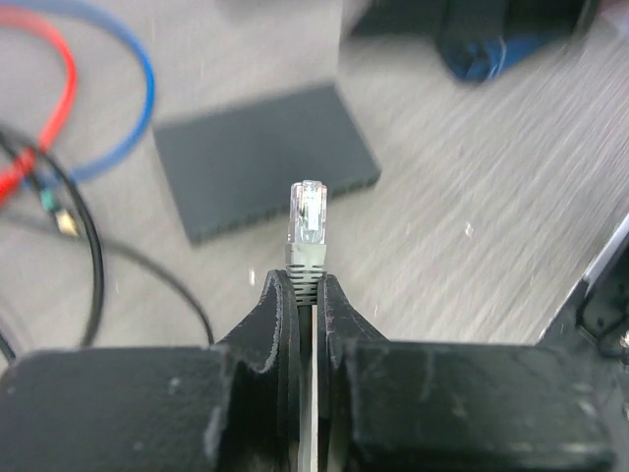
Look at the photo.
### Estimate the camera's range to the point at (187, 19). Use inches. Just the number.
14.9

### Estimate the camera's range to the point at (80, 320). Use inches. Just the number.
10.3

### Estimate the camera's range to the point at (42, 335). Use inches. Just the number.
10.1

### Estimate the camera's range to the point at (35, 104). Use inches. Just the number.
12.6

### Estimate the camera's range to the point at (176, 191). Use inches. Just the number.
11.1

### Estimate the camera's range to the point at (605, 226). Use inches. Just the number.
13.7

